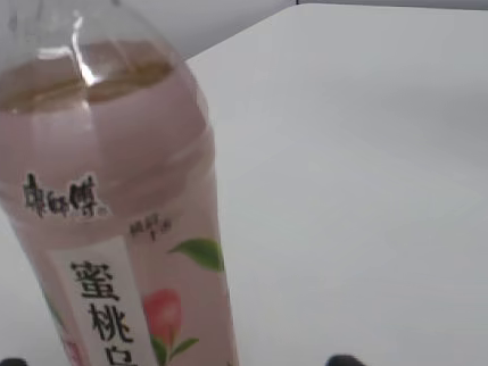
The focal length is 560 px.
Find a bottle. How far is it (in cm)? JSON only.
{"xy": [100, 138], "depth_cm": 13.0}
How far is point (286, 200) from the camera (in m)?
0.39
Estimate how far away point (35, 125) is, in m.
0.13
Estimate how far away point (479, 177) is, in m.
0.36
